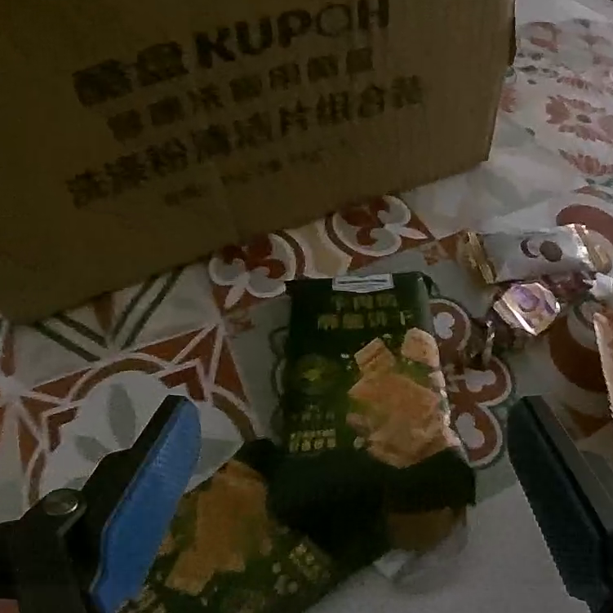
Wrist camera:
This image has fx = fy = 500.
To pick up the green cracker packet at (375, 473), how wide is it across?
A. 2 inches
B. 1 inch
A
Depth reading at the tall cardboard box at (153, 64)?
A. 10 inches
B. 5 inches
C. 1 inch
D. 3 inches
B
